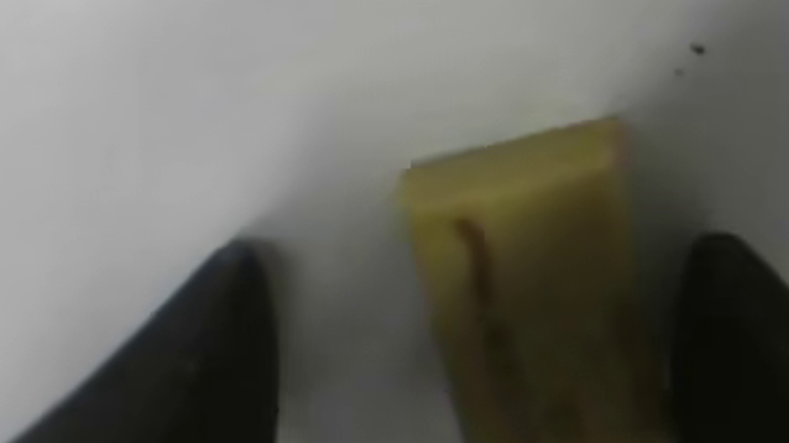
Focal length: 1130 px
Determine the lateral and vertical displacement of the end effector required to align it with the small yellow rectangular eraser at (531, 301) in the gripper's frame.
Right: 0.5 centimeters, up: 1.0 centimeters
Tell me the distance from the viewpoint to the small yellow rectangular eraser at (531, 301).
10.8 centimeters
